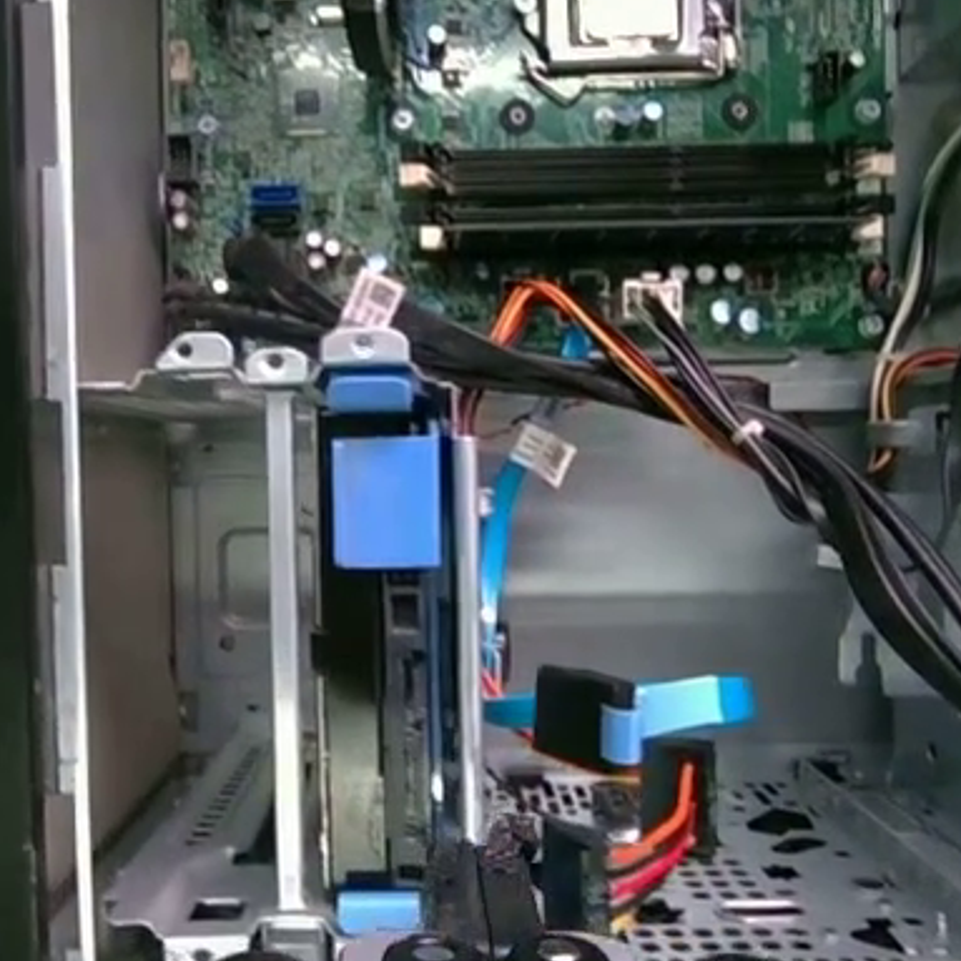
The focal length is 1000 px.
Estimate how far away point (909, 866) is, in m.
0.258
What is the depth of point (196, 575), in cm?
35.6
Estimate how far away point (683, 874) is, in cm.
26.8
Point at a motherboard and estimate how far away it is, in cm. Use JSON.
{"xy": [457, 86], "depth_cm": 33.5}
